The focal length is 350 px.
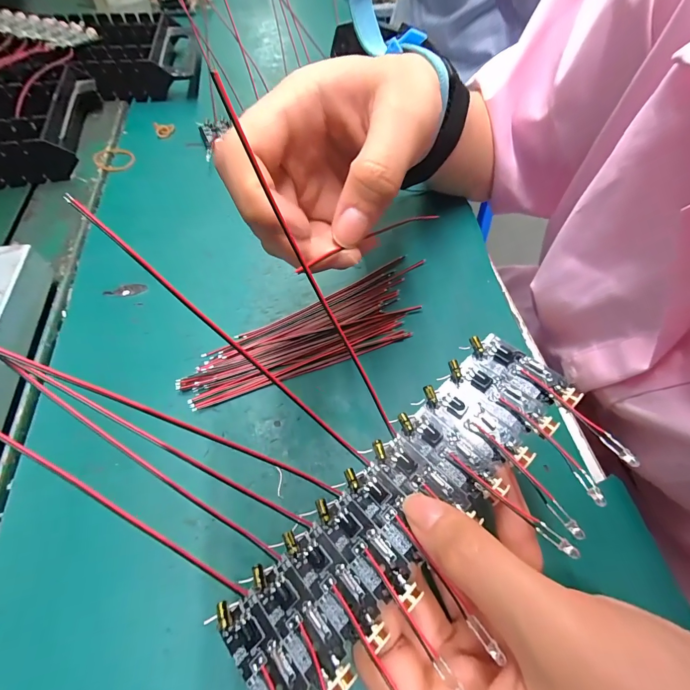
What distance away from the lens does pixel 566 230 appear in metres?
0.212

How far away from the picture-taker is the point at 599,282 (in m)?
0.201

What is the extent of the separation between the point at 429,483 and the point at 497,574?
0.128 ft

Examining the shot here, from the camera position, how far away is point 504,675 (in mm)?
99

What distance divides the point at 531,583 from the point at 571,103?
0.261m

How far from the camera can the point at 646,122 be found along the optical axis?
0.161m

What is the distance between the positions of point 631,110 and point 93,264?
34.1 centimetres

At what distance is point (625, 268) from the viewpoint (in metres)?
0.186

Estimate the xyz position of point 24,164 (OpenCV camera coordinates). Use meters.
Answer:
(-0.250, -0.140, 0.274)

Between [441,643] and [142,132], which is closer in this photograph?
[441,643]

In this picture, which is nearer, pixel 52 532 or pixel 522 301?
pixel 52 532

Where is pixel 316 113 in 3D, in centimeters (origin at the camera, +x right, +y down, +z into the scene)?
(-1.1, -8.6, 13.0)

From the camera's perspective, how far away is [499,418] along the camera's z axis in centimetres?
14.1

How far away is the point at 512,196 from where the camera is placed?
0.952ft

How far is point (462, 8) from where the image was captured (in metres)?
0.566

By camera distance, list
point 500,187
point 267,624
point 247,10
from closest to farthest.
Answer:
point 267,624, point 500,187, point 247,10

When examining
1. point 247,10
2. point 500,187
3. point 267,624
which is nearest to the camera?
point 267,624

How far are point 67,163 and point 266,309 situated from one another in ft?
0.691

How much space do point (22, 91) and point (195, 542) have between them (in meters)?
0.410

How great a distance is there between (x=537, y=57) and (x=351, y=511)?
29.7 centimetres

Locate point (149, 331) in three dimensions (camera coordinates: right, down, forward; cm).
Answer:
(-12.3, -0.9, 22.2)

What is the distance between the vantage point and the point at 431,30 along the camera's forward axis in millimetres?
600
